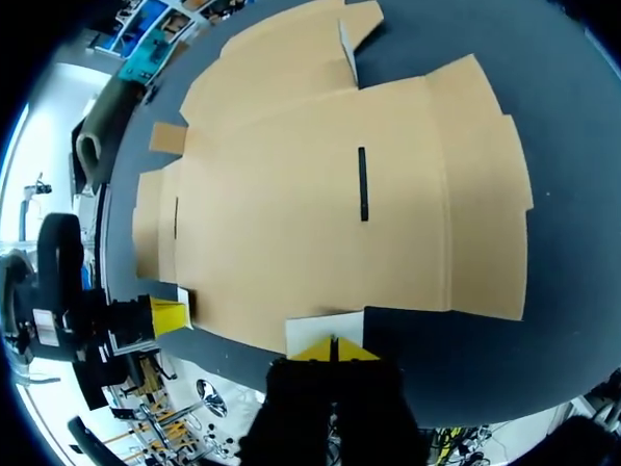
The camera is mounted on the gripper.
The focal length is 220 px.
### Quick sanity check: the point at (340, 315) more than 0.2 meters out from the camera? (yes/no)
No.

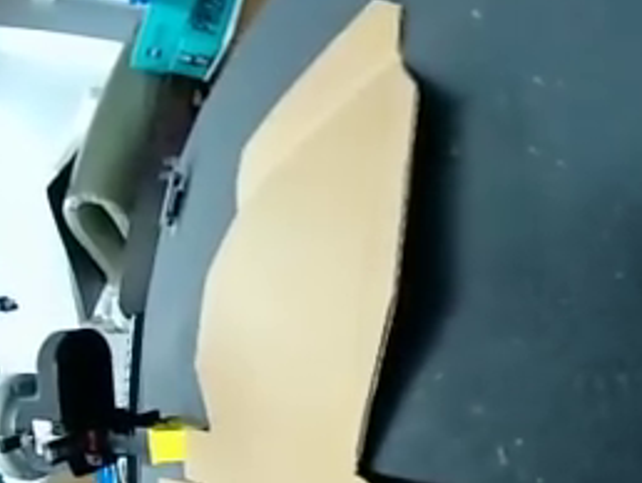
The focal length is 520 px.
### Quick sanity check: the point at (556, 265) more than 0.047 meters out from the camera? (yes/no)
Yes.

